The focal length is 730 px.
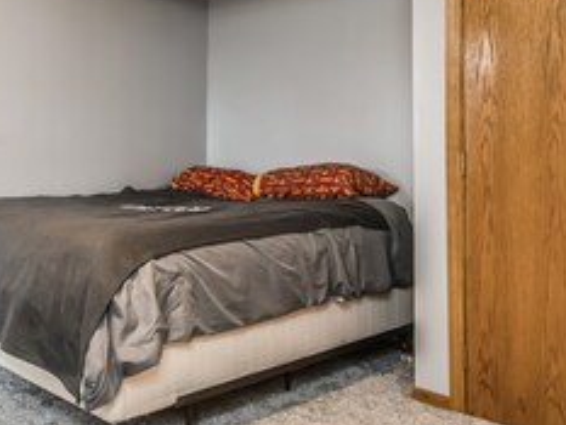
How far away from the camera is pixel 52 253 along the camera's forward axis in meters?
2.48

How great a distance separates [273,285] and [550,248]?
98 cm

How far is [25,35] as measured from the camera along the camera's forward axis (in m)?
3.69

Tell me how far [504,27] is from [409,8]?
3.41ft

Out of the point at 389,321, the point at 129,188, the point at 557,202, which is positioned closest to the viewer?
the point at 557,202

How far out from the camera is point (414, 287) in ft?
11.3

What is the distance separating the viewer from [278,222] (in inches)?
119

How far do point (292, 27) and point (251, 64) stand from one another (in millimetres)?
380

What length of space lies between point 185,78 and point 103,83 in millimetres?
698

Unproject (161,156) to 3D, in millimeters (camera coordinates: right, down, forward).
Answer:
(-774, -355, 4563)

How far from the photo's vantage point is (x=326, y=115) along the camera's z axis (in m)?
4.30

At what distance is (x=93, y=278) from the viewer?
91.8 inches

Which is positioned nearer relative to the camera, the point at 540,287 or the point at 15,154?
the point at 540,287

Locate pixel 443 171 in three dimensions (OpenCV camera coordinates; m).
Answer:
(0.61, -0.18, 3.17)

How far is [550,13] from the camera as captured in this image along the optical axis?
2.85 m

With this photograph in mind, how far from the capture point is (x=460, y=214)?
3.15 metres

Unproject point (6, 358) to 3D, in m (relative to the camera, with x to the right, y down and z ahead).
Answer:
(-1.09, 0.58, 2.77)

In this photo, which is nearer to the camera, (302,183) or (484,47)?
(484,47)

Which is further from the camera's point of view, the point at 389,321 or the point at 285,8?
the point at 285,8

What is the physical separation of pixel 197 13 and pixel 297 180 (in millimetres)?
1587

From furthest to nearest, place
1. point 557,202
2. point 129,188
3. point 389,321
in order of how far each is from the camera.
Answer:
point 129,188
point 389,321
point 557,202

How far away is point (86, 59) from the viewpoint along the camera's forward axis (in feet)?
13.2

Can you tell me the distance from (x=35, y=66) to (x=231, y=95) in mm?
1415
